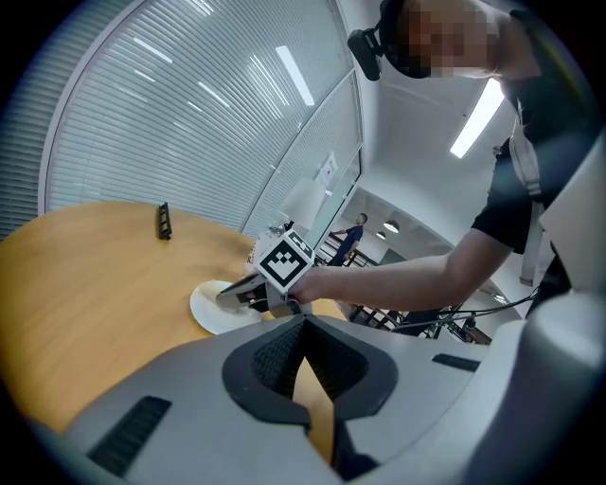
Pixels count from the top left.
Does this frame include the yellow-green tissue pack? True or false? false
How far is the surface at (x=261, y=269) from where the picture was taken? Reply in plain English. From the lens, the surface at (x=261, y=269) is about 0.202 metres away.
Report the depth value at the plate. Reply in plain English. From the viewpoint of this photo, the plate is 0.227 metres away.
